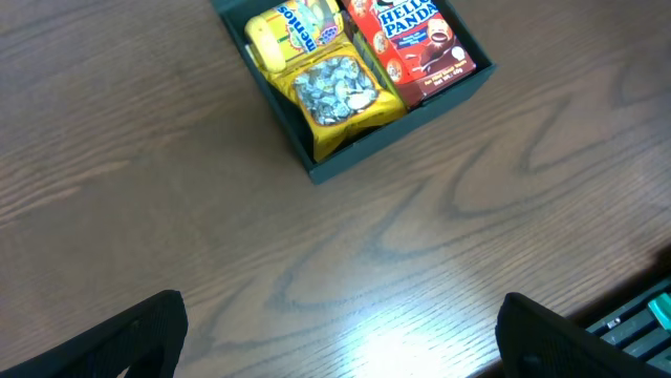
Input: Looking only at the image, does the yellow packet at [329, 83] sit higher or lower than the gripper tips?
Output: Higher
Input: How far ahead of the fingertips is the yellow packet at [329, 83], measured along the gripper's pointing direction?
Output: Around 29.4 centimeters
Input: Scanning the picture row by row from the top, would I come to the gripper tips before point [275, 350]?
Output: Yes
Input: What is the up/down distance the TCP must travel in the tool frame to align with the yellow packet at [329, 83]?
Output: 1.6 centimeters up
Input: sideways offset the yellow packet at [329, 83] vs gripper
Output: 0.9 centimeters left
